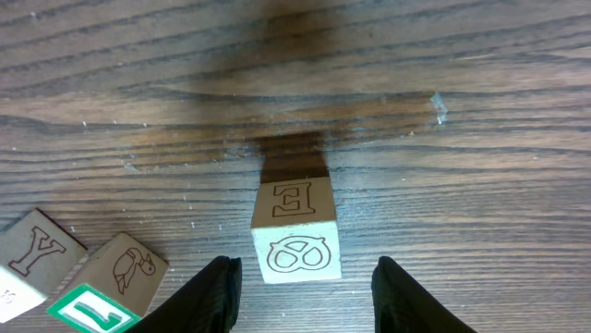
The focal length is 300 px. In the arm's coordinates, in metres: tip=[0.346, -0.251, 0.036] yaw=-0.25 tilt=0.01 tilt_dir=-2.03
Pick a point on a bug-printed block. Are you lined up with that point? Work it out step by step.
Bug-printed block: pixel (294, 230)
Spot straight below the gripper: (294, 245)
Error right in the picture: about -0.001 m
Error up in the picture: about 0.006 m
Picture right, in the arm's axes = (cos(yaw), sin(yaw)) = (cos(-0.25), sin(-0.25)) = (0.969, -0.247)
Picture up, in the arm's axes = (-sin(yaw), cos(yaw)) = (0.247, 0.969)
Move = error right * picture right + error up * picture up = -0.001 * (0.969, -0.247) + 0.006 * (0.247, 0.969) = (0.001, 0.006) m
Target = tip + move = (0.346, -0.251) + (0.001, 0.006) = (0.347, -0.245) m
Length of the move = sqrt(0.001^2 + 0.006^2) = 0.006 m
Lined up (within 0.02 m)? 0.006 < 0.02, so yes
